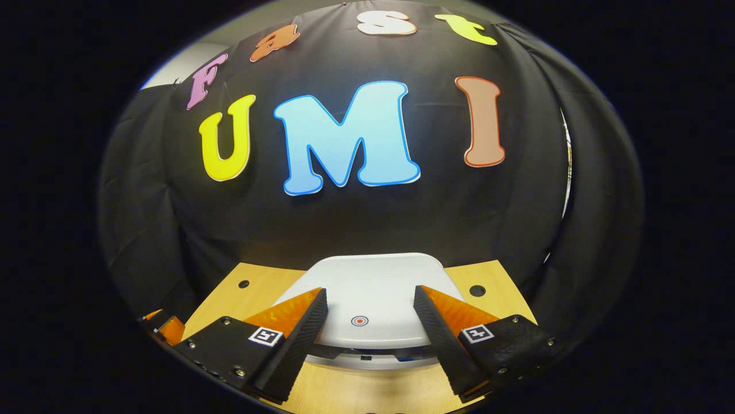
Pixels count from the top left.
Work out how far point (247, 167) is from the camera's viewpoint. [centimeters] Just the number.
44.8
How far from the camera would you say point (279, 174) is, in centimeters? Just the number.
45.1
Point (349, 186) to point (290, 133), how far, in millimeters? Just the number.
219
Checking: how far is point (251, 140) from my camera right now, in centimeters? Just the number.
41.3
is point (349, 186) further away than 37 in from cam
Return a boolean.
false
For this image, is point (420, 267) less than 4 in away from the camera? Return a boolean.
false
